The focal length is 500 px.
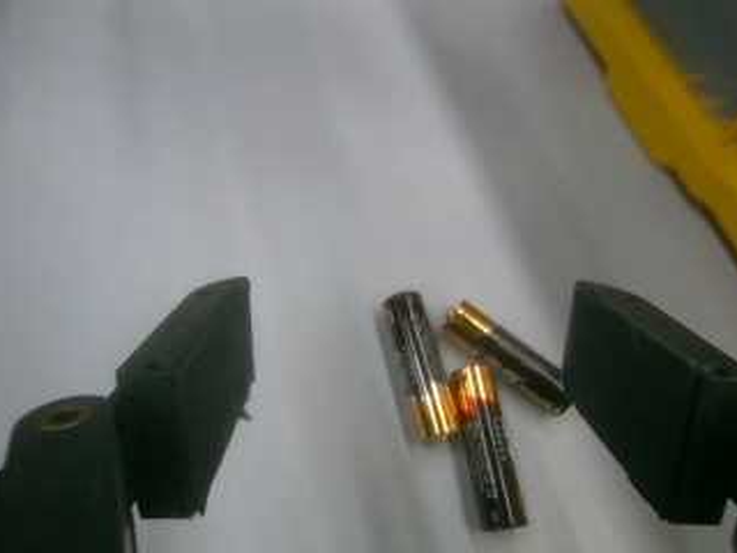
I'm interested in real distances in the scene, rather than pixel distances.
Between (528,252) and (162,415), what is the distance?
16.6cm

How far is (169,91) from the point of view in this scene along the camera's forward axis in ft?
0.686

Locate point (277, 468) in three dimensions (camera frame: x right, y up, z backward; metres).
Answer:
(-0.027, -0.058, -0.150)

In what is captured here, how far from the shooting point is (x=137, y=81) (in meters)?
0.208

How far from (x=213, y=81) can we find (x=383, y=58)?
0.080 m

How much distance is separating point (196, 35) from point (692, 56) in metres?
0.222

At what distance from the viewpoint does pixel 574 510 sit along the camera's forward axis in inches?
6.25

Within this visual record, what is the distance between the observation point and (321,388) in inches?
6.42

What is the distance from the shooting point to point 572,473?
0.538 feet

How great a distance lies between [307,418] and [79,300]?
8.5 cm

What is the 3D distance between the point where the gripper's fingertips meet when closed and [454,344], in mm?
70

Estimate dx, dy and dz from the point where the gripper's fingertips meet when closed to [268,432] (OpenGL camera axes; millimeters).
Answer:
(-39, -42, -42)

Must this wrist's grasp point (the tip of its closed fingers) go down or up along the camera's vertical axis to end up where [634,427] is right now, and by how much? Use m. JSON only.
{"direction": "down", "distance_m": 0.018}

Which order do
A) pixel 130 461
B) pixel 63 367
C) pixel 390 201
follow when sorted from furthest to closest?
pixel 390 201 > pixel 63 367 > pixel 130 461

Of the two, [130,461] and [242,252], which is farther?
[242,252]

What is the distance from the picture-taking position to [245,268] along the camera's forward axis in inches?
7.00

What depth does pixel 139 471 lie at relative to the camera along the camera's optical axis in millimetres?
68

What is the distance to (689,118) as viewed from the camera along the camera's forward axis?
0.216 m

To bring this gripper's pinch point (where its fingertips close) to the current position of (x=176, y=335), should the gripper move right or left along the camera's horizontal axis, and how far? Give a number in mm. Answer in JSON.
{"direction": "left", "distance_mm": 36}

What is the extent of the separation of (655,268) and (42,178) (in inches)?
9.55

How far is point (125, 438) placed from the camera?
0.065 metres

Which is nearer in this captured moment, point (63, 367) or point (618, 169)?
point (63, 367)

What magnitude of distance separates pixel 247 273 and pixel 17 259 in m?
0.077

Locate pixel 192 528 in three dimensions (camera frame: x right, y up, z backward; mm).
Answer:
(-50, -71, -139)

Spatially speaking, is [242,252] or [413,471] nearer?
[413,471]

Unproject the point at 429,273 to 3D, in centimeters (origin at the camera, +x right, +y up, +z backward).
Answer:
(2.3, 0.1, -18.9)

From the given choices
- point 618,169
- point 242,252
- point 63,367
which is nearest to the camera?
point 63,367
